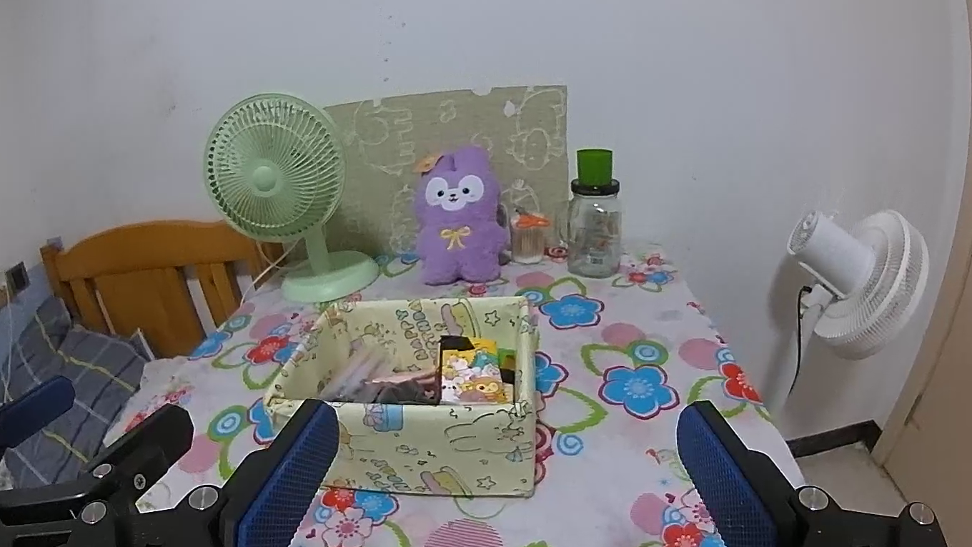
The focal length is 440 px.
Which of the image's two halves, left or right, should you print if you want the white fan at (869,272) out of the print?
left
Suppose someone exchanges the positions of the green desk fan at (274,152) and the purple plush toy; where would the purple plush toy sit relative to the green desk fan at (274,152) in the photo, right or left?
left
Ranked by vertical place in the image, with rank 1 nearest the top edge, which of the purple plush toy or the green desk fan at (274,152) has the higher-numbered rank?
the purple plush toy
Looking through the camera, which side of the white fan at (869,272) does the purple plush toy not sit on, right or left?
right
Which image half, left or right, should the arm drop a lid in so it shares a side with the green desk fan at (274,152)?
left
